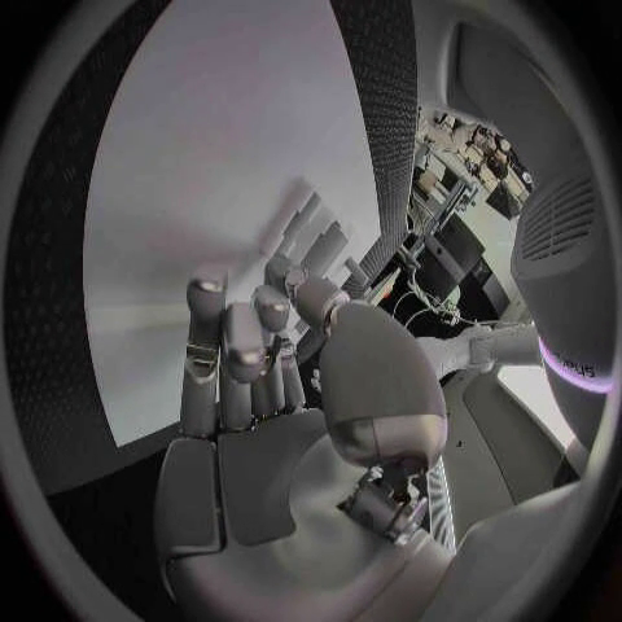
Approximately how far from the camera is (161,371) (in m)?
0.126

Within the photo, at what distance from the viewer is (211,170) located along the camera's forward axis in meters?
0.068

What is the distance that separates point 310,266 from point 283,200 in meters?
0.056

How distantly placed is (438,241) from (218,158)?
4.492ft

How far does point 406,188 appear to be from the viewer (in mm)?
281

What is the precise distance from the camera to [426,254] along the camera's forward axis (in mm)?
1077

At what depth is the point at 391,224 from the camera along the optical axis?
1.199 feet

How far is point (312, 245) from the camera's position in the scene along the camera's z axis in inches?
6.04

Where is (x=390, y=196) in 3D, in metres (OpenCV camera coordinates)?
(0.143, -0.156, 0.252)

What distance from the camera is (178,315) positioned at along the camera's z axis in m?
0.110

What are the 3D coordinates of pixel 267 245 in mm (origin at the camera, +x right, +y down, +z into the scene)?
(-31, -42, 135)

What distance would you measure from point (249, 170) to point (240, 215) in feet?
0.081

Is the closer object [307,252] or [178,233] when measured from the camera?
[178,233]

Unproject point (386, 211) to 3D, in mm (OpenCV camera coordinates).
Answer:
(149, -148, 286)

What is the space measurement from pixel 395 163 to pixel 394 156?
1.9 centimetres

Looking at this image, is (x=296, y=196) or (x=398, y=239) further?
(x=398, y=239)

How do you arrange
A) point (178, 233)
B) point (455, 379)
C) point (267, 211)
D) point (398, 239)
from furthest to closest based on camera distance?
1. point (455, 379)
2. point (398, 239)
3. point (267, 211)
4. point (178, 233)

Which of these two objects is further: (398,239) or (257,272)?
(398,239)

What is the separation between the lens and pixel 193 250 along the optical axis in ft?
0.297

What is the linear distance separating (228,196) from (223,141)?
0.026 metres

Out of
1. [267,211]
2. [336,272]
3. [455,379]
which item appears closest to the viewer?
[267,211]

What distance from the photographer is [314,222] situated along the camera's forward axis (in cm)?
13.8

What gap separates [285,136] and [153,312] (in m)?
0.123
